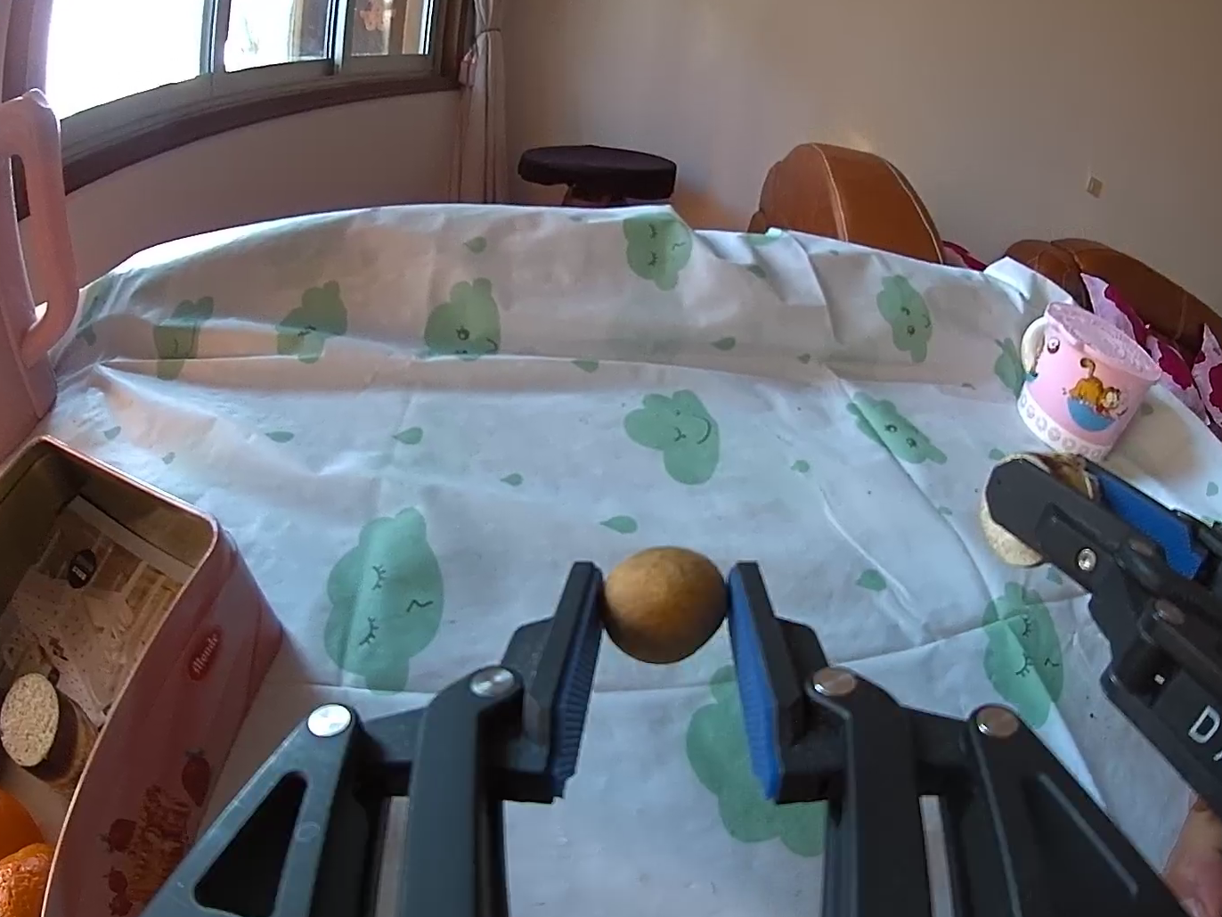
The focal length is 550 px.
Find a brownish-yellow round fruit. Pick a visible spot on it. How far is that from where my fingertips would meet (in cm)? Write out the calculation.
Where the fingertips would meet: at (663, 584), depth ≈ 13.1 cm
Brownish-yellow round fruit: at (667, 602), depth ≈ 10.5 cm
Forward = object depth - fingertip depth = 10.5 - 13.1 = -2.6 cm
Right of the fingertips ≈ 0.1 cm
Down from the fingertips ≈ -0.3 cm
Total distance = √(forward² + right² + down²) = √((-2.6)² + 0.1² + (-0.3)²) = 2.6 cm
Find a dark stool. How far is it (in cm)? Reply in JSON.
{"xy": [602, 176], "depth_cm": 172.5}
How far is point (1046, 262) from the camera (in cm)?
183.4
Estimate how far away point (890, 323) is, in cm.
33.5
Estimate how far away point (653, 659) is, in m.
0.107
